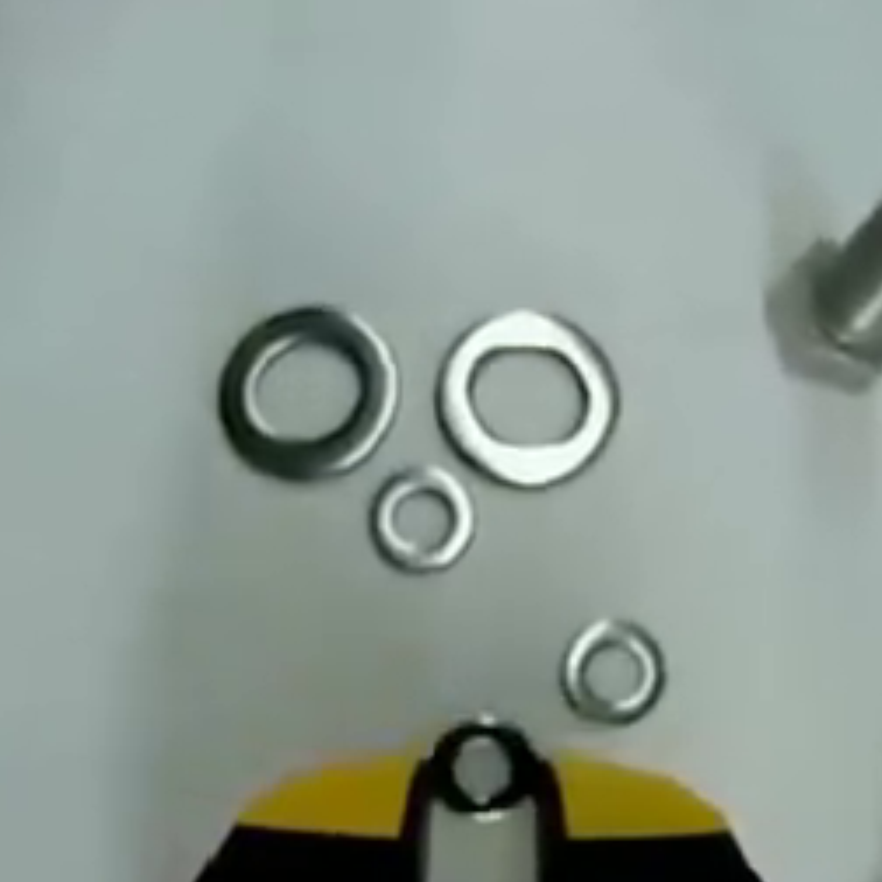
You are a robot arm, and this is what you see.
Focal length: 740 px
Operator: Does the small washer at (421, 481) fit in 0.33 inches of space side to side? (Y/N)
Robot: N
